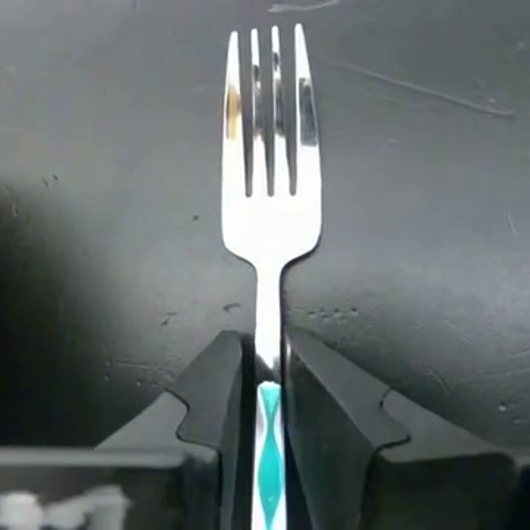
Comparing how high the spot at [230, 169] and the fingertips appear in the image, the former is higher.
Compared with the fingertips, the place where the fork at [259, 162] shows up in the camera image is higher.
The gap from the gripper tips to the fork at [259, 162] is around 1.7 inches.
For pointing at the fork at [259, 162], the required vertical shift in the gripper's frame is up.
